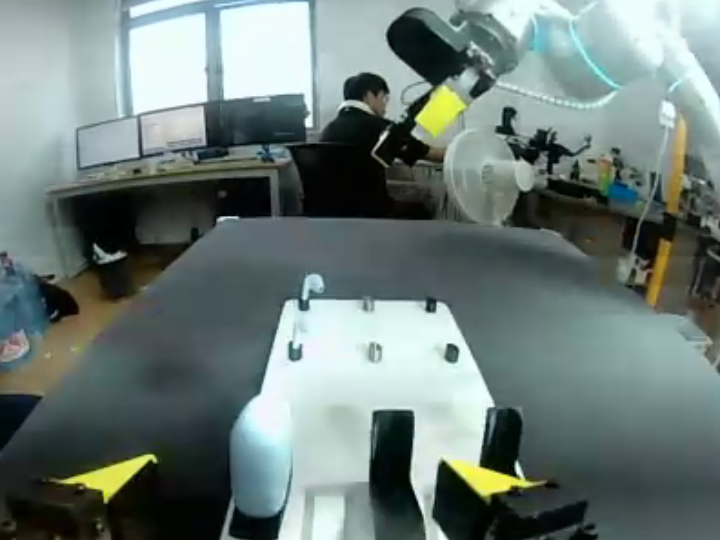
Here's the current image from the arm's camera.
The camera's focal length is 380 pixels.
**What depth would a depth sensor at the camera report for the spot at pixel (475, 208) in m? Format: JSON**
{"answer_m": 1.23}

**How far from the camera would you say the spot at pixel (19, 255) is in m? Format: JSON**
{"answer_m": 1.75}

**Depth of the spot at pixel (397, 179) from the viewer in m? Format: JSON**
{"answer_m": 2.48}

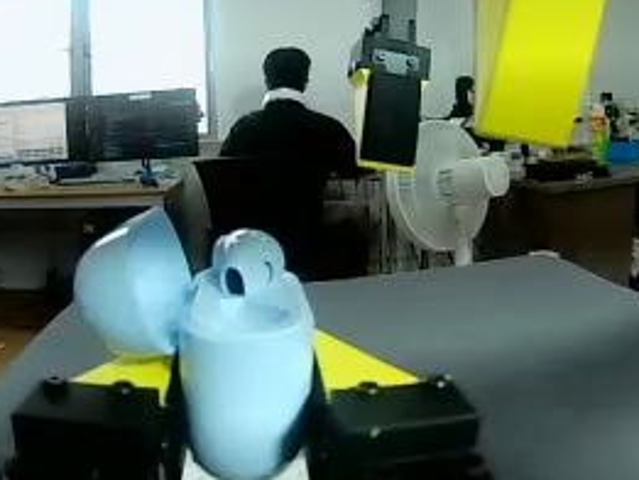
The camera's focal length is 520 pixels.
**What depth would a depth sensor at the camera report for the spot at pixel (8, 148) in m? Format: JSON**
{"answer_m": 2.25}

**How far from the camera would you say the spot at pixel (471, 361) is in m? Format: JSON**
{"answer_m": 0.44}

**Depth of the spot at pixel (312, 84) from the viewer in m? Format: JSON**
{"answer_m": 2.78}

